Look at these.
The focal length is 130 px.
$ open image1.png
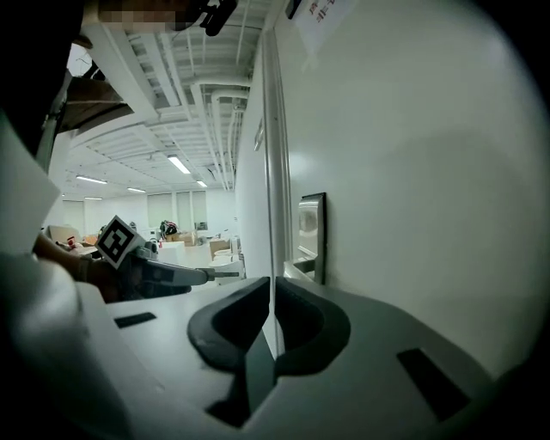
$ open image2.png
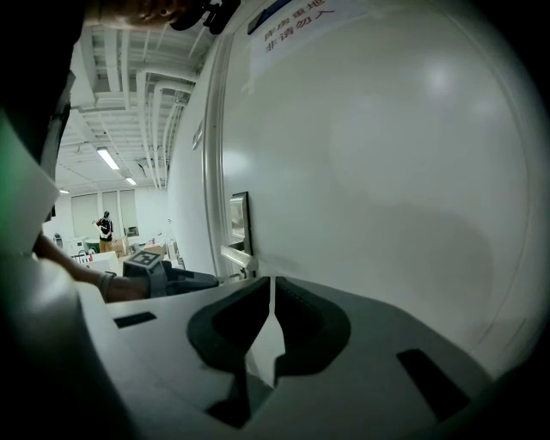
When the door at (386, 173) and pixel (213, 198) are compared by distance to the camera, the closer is the door at (386, 173).
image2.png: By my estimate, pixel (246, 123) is 263 mm from the camera.
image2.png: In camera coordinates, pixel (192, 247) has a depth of 945 mm.
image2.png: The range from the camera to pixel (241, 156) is 290 mm.
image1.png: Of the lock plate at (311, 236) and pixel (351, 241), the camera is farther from the lock plate at (311, 236).
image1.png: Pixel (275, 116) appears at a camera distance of 335 mm.
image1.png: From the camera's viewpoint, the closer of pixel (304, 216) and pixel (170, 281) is pixel (170, 281).
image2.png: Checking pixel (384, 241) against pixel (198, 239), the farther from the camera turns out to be pixel (198, 239).
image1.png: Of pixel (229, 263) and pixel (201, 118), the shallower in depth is pixel (201, 118).
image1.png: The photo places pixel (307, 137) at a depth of 226 mm.
